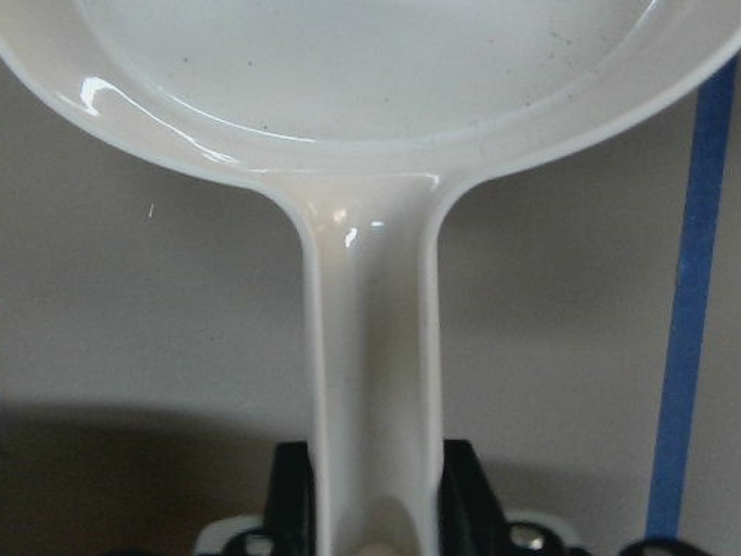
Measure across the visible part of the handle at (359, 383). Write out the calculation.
Actual size ~ 2.9 cm
Edge pixels: (312, 383), (438, 383)
Size in the image = 438 - 312 = 126 px
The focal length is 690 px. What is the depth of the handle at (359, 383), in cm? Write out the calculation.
Depth = focal length * actual size / size in the image = 690 * 2.9 / 126 = 15.9 cm
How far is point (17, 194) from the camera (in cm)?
24.2
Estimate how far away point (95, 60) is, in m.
0.199
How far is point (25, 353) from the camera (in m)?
0.247
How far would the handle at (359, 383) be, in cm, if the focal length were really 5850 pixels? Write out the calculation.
Depth = focal length * actual size / size in the image = 5850 * 2.9 / 126 = 134.6 cm
